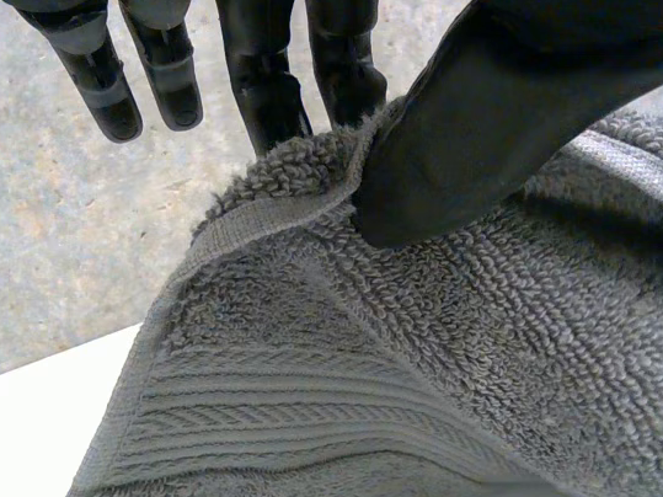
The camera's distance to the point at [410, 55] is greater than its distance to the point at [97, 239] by 11.2 cm.
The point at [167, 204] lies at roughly 56.4 cm from the camera.
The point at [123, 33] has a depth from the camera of 51.8 cm.
